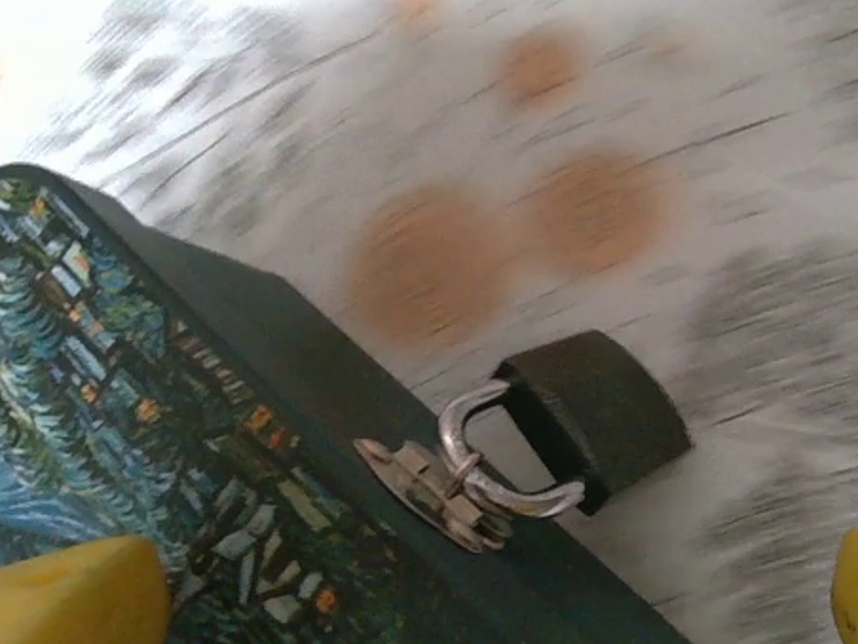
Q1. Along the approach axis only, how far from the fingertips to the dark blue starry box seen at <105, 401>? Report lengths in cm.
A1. 2

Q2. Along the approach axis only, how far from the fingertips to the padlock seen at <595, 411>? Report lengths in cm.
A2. 5

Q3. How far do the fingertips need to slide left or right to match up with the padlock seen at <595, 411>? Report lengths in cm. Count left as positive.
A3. -2

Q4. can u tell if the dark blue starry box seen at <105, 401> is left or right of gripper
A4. left

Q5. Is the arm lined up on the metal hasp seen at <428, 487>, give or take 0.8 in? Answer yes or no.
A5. Yes

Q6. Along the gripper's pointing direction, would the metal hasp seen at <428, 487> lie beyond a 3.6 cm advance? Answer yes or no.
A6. No

